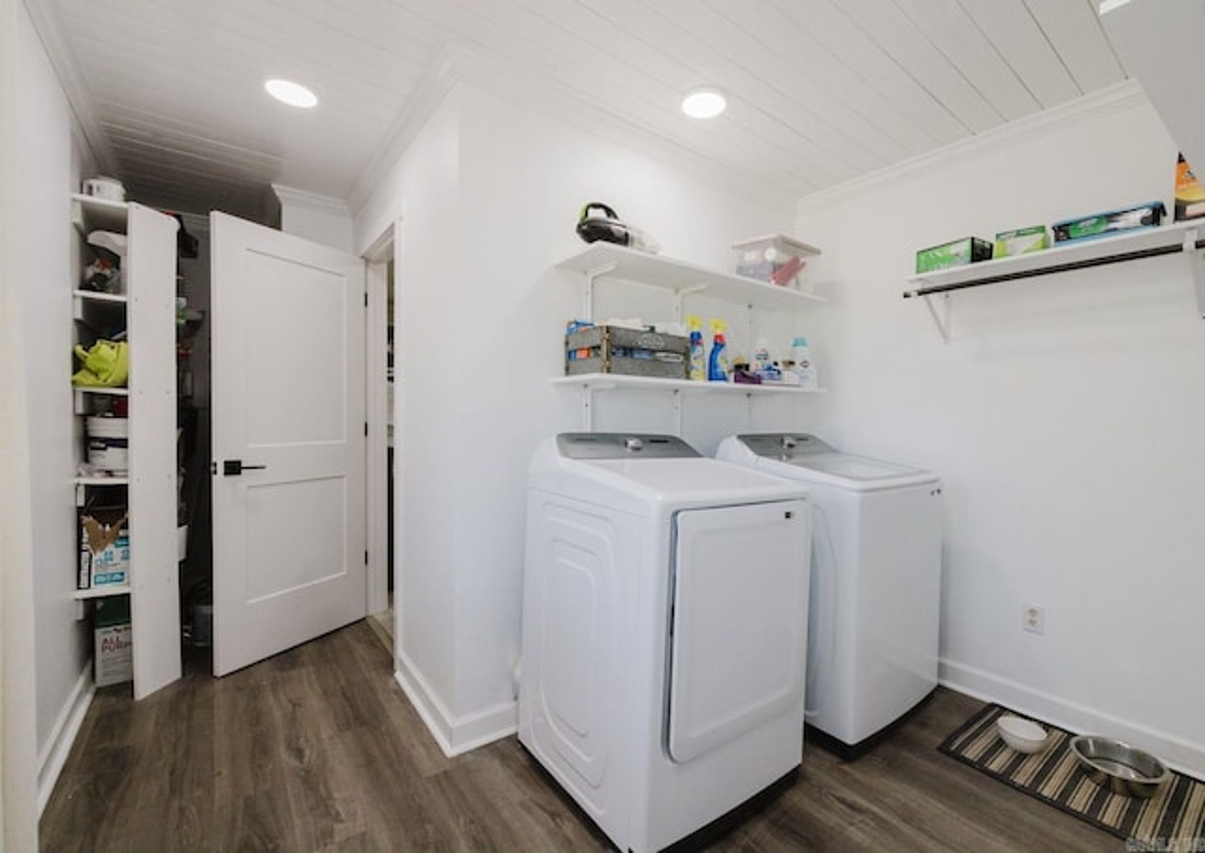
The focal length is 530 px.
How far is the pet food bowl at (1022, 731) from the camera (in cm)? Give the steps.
Endpoints: (996, 723), (1048, 741)
Real size ≈ 19.8 cm
Size in the image = sqrt((1048 - 996)^2 + (741 - 723)^2) = 55 px
Depth = focal length * real size / size in the image = 530 * 19.8 / 55 = 190.8 cm
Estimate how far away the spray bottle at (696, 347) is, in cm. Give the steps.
Endpoints: (696, 316), (698, 380)
Real size ≈ 27.0 cm
Size in the image = sqrt((698 - 696)^2 + (380 - 316)^2) = 64 px
Depth = focal length * real size / size in the image = 530 * 27.0 / 64 = 223.6 cm
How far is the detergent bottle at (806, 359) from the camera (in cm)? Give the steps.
Endpoints: (796, 336), (809, 389)
Real size ≈ 26.9 cm
Size in the image = sqrt((809 - 796)^2 + (389 - 336)^2) = 55 px
Depth = focal length * real size / size in the image = 530 * 26.9 / 55 = 259.2 cm
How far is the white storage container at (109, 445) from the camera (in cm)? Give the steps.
Endpoints: (106, 415), (107, 474)
Real size ≈ 23.3 cm
Size in the image = sqrt((107 - 106)^2 + (474 - 415)^2) = 59 px
Depth = focal length * real size / size in the image = 530 * 23.3 / 59 = 209.3 cm
